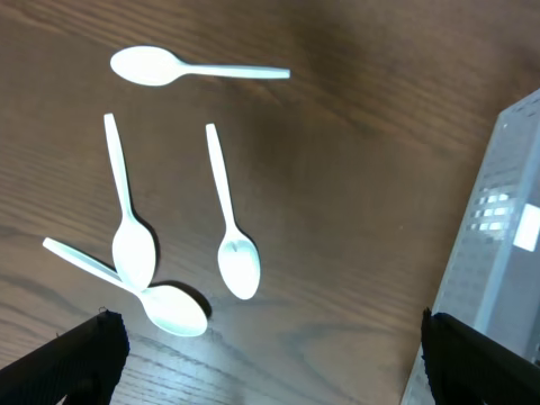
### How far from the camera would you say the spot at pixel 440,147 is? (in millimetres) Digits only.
372

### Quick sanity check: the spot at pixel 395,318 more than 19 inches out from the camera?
No

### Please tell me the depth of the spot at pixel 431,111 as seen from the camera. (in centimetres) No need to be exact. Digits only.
37

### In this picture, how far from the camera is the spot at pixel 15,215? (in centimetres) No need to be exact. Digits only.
33

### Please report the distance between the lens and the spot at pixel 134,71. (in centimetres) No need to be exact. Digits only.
35

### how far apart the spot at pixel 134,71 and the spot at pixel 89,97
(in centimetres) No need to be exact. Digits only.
5

